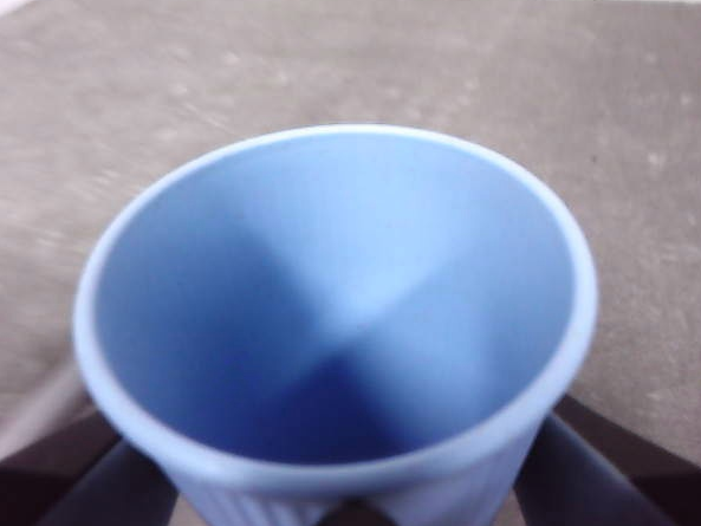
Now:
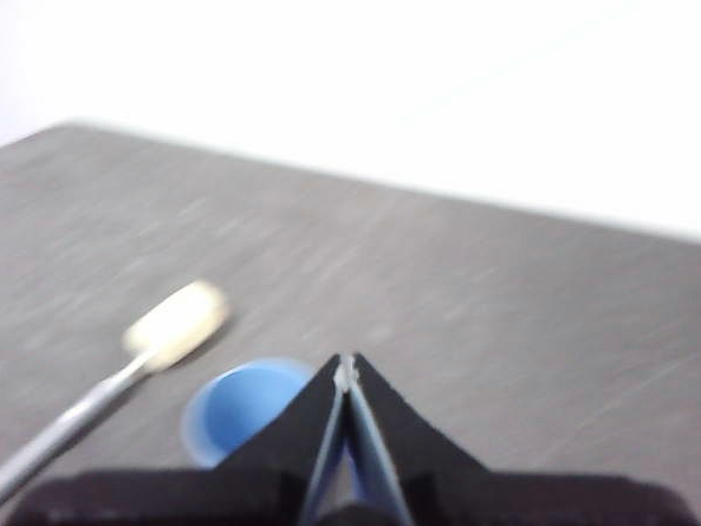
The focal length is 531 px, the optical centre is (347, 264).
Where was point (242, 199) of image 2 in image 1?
[298, 41]
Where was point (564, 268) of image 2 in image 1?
out of view
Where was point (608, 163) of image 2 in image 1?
out of view
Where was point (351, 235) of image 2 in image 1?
[461, 70]
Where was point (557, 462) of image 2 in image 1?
out of view
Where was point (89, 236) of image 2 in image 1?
[102, 112]
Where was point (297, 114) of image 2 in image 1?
out of view
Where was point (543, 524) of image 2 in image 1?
on the gripper
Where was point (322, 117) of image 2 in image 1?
out of view
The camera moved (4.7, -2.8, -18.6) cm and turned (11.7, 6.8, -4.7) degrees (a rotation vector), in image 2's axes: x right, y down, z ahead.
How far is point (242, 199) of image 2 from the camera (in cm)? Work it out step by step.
Match in image 1: (298, 41)
Lens distortion: small
With the camera's turn undone = (298, 41) rotated by (-11.7, -6.8, 4.7) degrees = (252, 152)
Shift in y = 152 - 199 = -47 px
Pixels from centre = 152 - 264 = -112 px
Depth = (focal length · move down - pixels from centre · move ahead) / shift = (531 · (-2.8) - (-112) · (-18.6)) / (-47) = (-1486.8 - 2083.2) / (-47) = -3570 / (-47) = 76.0 cm
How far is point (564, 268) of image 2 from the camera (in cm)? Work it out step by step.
Match in image 1: out of view, so can't triangulate
Estimated depth ≈ 63.3 cm
